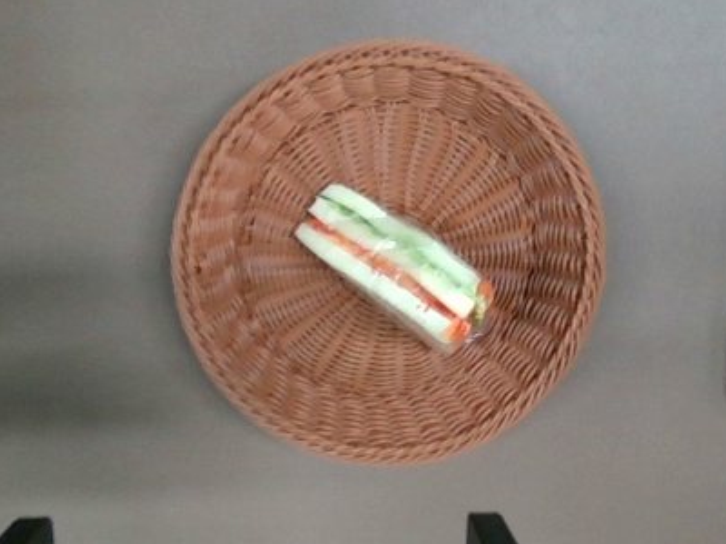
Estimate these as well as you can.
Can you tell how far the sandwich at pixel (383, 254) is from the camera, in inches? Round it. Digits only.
17

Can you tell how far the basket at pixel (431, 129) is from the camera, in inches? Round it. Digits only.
20

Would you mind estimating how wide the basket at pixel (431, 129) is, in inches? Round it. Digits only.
11

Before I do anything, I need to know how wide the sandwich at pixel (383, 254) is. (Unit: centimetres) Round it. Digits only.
5

